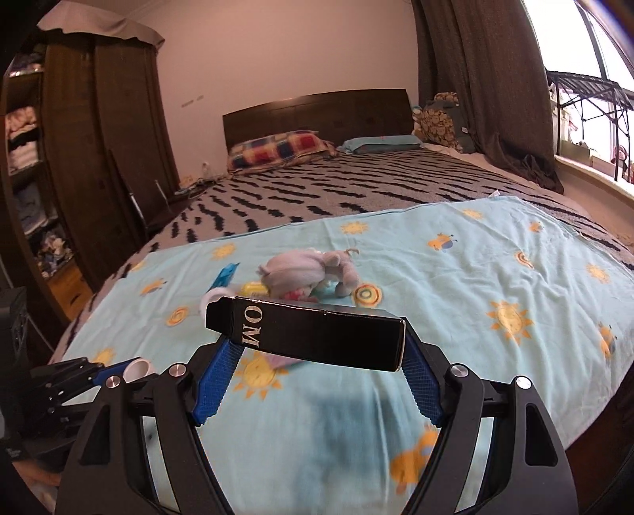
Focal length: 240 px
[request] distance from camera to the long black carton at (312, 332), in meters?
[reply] 0.088
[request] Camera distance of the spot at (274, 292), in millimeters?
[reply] 278
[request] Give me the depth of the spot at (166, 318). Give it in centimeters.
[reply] 33.9
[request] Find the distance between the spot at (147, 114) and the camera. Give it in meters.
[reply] 1.353
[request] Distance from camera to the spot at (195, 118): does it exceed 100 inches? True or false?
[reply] False.
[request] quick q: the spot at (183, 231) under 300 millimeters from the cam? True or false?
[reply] False.
